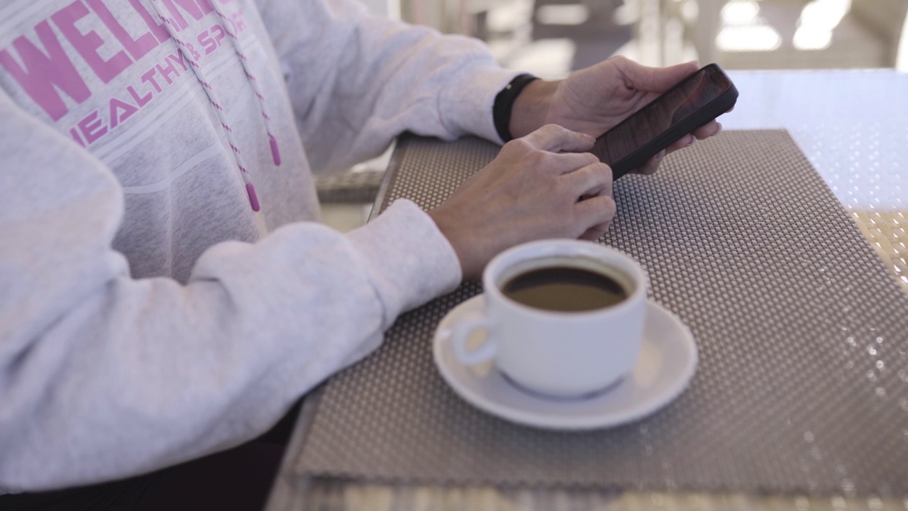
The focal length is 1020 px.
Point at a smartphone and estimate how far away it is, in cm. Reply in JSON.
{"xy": [665, 120], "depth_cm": 77.5}
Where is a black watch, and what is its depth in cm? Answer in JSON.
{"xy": [508, 104], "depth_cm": 90.3}
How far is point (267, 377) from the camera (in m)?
0.59
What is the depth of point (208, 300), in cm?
60.4
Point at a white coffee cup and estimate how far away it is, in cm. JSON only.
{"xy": [558, 333], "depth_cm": 53.4}
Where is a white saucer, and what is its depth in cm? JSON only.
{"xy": [577, 413], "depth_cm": 55.4}
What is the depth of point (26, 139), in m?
0.60
